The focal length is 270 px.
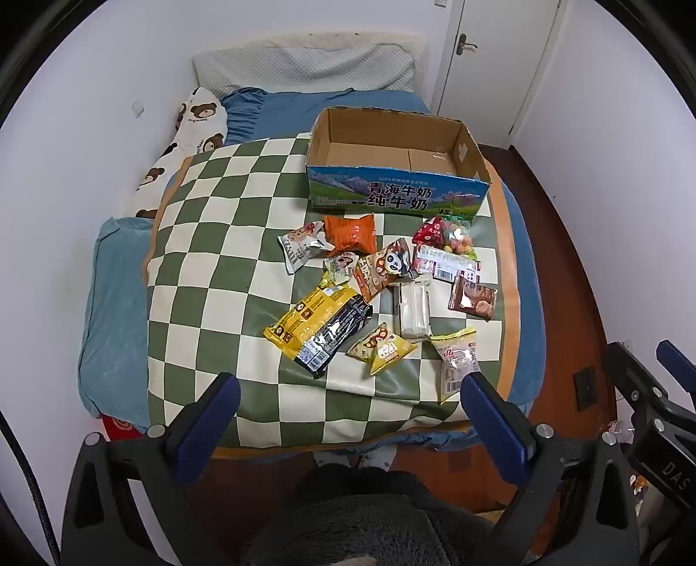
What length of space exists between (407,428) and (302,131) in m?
1.320

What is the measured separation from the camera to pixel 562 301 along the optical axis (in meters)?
1.289

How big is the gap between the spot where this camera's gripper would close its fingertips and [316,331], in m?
0.265

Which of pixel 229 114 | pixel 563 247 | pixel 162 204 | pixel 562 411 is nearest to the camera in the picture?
pixel 162 204

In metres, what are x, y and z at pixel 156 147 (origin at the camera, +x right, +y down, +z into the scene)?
(-0.947, -0.718, 0.910)

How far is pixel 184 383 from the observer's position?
36.7 centimetres

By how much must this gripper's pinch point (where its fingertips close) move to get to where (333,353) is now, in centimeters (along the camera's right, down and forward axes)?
(-2.3, 5.3, 25.8)

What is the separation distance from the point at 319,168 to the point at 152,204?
84.0 centimetres

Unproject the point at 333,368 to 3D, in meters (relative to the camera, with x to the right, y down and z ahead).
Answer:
(-0.023, 0.113, 0.393)

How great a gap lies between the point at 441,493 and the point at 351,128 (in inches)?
52.92

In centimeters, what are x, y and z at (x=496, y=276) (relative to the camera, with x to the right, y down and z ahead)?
(26.9, -3.2, 43.5)

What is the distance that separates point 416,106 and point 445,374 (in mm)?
1603

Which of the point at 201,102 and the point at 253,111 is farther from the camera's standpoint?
the point at 253,111

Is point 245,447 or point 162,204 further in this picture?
point 162,204

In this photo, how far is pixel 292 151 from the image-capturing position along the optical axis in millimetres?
555

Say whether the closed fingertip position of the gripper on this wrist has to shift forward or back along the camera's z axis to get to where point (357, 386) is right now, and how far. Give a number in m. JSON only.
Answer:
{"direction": "forward", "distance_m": 0.257}

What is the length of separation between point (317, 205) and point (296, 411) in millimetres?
359

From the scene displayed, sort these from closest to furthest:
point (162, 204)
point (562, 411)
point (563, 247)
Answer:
point (162, 204) → point (562, 411) → point (563, 247)

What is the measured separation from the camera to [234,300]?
0.413 m

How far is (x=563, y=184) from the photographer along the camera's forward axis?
4.661ft

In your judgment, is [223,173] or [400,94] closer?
[223,173]

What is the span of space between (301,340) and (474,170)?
1.470 ft

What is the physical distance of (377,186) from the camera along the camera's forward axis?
0.417m

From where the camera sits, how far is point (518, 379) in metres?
0.421

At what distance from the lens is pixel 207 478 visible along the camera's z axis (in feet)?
2.768

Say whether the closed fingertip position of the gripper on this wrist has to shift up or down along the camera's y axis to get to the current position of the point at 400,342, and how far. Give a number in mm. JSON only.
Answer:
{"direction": "down", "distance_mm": 35}

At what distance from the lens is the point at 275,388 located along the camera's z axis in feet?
1.247
